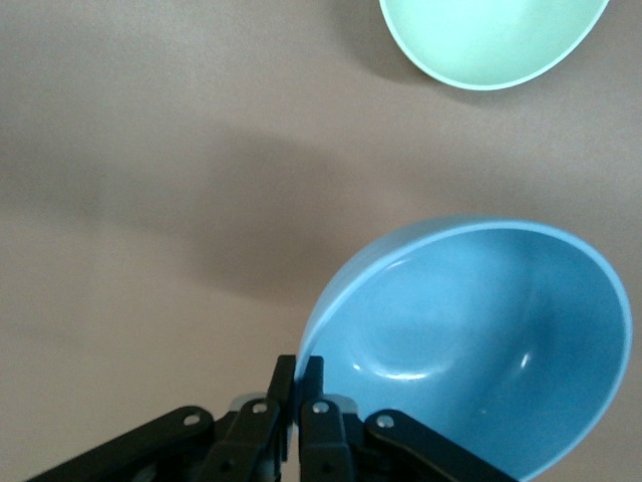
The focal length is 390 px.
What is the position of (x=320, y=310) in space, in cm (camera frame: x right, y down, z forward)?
(-0.1, 2.4, 14.0)

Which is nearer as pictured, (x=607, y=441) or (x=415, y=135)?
(x=415, y=135)

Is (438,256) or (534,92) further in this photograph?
(534,92)

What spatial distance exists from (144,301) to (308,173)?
0.628 feet

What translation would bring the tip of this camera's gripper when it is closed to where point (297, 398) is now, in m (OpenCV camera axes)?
(0.001, -0.008, -0.026)

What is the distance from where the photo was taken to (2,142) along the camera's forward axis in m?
0.31

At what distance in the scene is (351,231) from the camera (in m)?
0.33

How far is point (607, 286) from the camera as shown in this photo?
14.3 centimetres

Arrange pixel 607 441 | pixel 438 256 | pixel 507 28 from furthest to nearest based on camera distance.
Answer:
pixel 607 441
pixel 507 28
pixel 438 256

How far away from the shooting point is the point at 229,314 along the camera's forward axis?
35.7 centimetres

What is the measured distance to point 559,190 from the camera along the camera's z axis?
31.2 cm

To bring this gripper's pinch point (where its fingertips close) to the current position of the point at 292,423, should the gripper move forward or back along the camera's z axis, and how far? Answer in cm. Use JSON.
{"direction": "back", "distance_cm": 2.6}

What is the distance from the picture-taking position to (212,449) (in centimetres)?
9.2

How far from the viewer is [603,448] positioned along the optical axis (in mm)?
401

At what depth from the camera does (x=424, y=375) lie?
201 mm

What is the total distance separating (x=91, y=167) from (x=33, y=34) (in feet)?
0.32

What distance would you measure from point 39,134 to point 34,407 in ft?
0.93

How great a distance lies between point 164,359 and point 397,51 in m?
0.34

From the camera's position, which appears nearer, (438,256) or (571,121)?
(438,256)

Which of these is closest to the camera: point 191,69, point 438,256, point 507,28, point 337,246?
point 438,256

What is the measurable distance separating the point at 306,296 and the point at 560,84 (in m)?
0.26

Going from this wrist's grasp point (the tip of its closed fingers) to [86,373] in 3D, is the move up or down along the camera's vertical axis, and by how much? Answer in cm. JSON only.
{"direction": "down", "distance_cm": 6.5}

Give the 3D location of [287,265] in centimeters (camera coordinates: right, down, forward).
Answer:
(-3.2, 1.8, 33.9)

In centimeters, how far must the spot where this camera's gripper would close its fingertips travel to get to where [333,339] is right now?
3.0

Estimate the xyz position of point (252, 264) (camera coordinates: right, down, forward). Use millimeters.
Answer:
(-63, 17, 339)

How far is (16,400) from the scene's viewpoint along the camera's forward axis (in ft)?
1.30

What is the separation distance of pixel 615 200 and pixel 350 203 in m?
0.22
